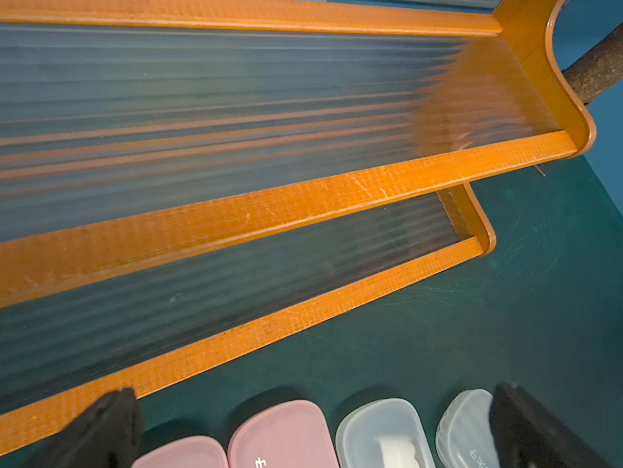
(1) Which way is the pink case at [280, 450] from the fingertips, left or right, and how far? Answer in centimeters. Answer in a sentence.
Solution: Measured left/right from the fingertips, the pink case at [280, 450] sits 2.5 cm to the left.
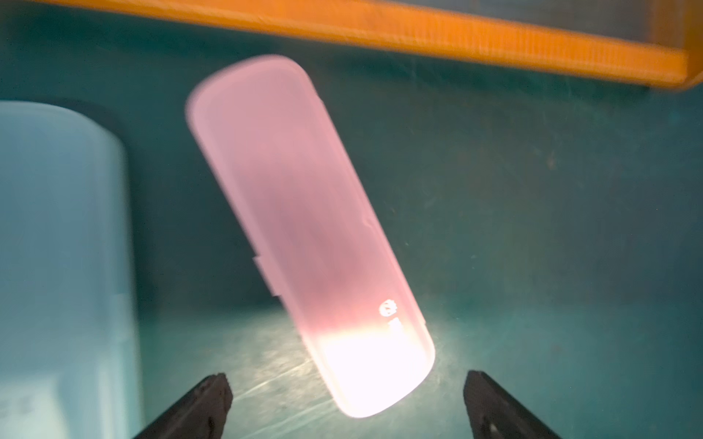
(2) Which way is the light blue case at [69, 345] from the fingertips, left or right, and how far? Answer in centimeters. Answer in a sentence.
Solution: Measured left/right from the fingertips, the light blue case at [69, 345] sits 15.6 cm to the left.
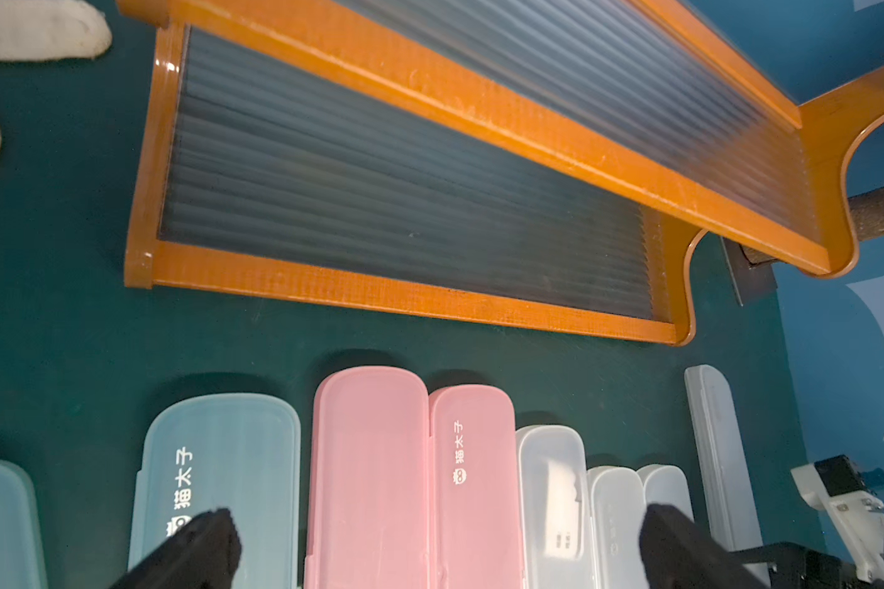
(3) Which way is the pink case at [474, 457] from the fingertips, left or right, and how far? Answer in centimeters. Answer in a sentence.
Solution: Measured left/right from the fingertips, the pink case at [474, 457] sits 2.4 cm to the right.
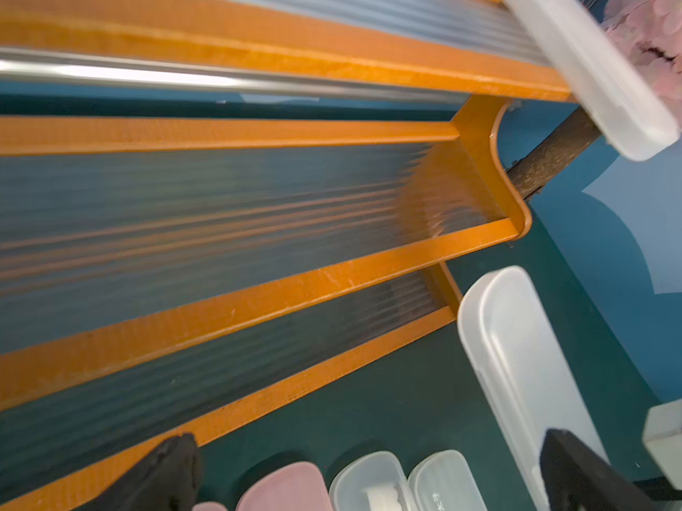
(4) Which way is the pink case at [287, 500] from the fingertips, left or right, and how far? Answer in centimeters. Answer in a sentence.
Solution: Measured left/right from the fingertips, the pink case at [287, 500] sits 6.8 cm to the left.
